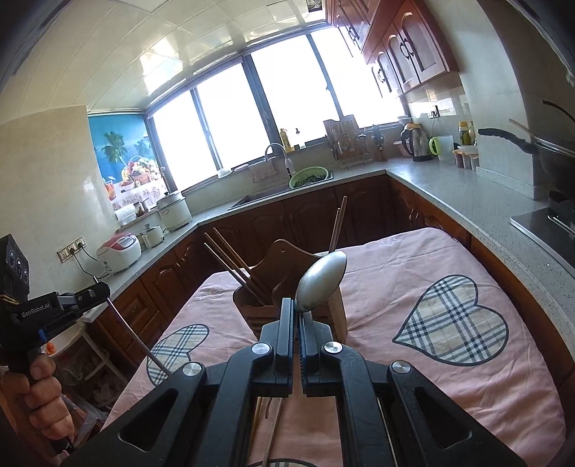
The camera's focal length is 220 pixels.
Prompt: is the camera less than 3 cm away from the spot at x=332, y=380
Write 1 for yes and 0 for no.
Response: 0

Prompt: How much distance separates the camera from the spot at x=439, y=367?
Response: roughly 19.6 cm

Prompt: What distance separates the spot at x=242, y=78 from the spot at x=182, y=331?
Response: roughly 207.3 cm

